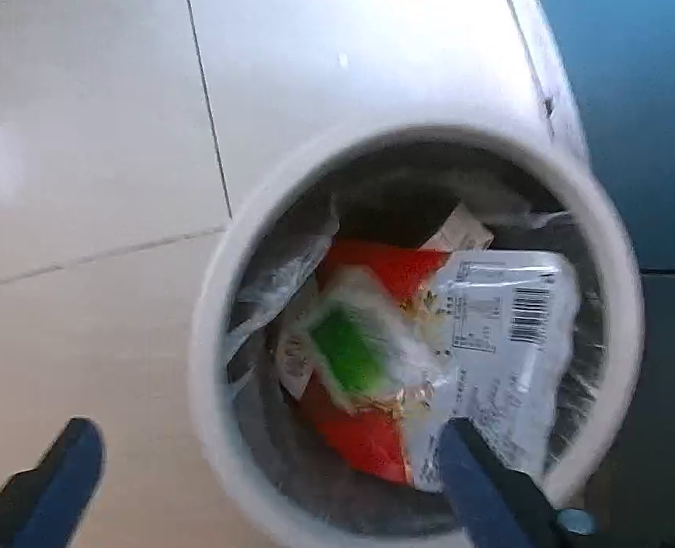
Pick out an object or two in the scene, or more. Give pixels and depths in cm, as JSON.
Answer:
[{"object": "floor", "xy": [15, 113], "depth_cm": 40.9}, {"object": "bin", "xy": [212, 385], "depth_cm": 20.8}]

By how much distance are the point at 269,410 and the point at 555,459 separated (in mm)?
178

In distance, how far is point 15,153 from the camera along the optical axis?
1.346 feet

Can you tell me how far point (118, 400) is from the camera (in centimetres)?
43.2

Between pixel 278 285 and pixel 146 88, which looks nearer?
pixel 278 285

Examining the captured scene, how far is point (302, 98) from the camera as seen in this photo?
460mm

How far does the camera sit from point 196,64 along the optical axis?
44.2 cm

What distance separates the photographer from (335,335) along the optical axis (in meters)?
0.323

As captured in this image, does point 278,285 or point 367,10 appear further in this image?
point 367,10

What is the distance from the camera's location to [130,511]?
43.3 cm

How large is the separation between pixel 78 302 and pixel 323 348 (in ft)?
0.889

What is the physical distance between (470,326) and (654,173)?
232 mm

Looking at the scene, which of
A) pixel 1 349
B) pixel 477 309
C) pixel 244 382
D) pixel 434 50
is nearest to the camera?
pixel 244 382

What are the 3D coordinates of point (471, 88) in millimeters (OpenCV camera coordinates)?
(155, -206, 487)

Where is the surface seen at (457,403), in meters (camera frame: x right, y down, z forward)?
(0.073, 0.076, 0.268)

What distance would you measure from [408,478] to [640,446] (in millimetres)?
284

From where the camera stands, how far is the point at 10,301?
411 millimetres

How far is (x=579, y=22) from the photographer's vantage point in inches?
14.28
